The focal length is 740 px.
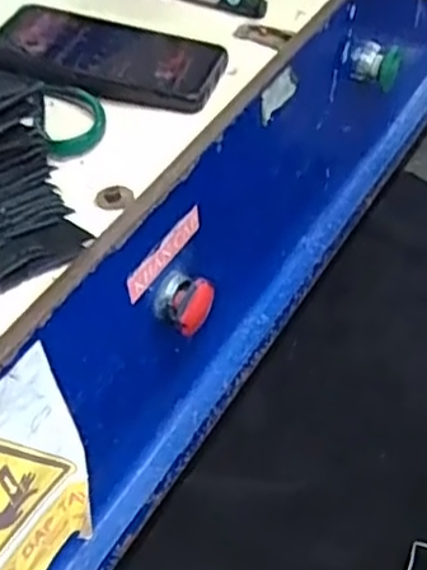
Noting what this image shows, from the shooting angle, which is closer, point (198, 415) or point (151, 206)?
point (151, 206)

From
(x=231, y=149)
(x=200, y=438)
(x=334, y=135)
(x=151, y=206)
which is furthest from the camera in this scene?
(x=334, y=135)

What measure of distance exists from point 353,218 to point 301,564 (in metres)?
0.346

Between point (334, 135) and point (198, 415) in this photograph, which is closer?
point (198, 415)

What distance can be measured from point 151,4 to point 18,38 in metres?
0.123

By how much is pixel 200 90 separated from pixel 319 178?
205 millimetres

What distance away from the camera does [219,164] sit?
1.700 feet

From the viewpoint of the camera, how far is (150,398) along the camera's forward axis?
551mm

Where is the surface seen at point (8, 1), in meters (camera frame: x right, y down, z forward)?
(-0.170, -0.230, 0.691)

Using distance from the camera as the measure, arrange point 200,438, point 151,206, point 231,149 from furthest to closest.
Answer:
1. point 200,438
2. point 231,149
3. point 151,206

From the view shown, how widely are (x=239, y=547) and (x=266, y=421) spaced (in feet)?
0.411

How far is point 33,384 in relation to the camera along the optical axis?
15.96 inches

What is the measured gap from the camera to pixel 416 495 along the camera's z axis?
2.059ft

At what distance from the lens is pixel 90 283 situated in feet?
1.385

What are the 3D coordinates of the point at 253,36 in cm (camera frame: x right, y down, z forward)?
(3.3, -18.6, 61.8)

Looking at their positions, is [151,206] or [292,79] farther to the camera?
[292,79]

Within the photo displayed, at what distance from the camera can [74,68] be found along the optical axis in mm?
550

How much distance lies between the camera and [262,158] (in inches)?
22.51

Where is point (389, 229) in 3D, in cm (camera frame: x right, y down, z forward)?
(20.3, -6.0, 86.4)

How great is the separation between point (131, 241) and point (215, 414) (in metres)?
0.202

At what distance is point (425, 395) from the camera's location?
70.1 centimetres

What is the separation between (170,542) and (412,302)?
1.220 feet

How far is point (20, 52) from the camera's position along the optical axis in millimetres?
555
